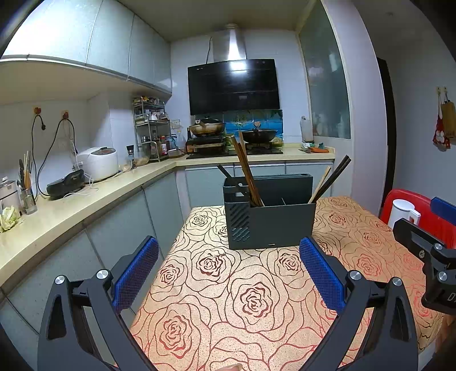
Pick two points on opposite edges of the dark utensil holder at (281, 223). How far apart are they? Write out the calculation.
Physical span: about 17.4 cm
Edge pixels: (268, 175), (272, 247)
Span in the image = sqrt((272 - 268)^2 + (247 - 175)^2) = 72 px
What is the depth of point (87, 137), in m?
1.008
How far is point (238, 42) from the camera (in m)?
1.308
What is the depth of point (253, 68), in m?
1.355
